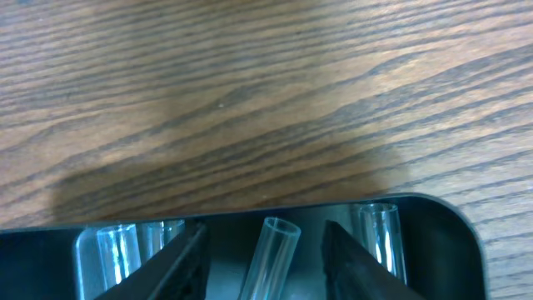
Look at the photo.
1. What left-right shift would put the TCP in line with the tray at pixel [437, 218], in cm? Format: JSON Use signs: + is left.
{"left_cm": -6.5}
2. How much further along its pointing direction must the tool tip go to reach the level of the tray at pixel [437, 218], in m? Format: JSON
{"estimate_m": 0.006}
